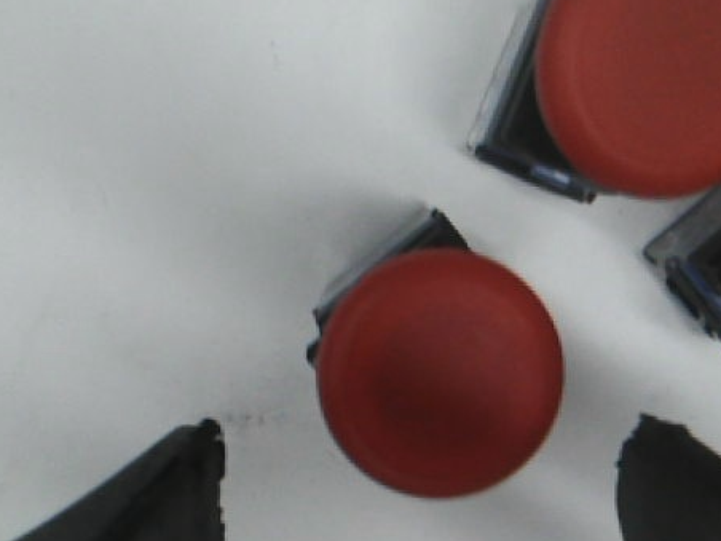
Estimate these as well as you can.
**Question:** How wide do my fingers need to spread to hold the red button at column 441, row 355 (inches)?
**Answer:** 1.5

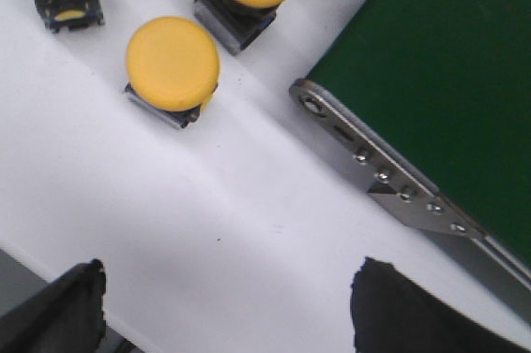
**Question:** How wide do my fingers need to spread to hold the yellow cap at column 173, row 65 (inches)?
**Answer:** 1.5

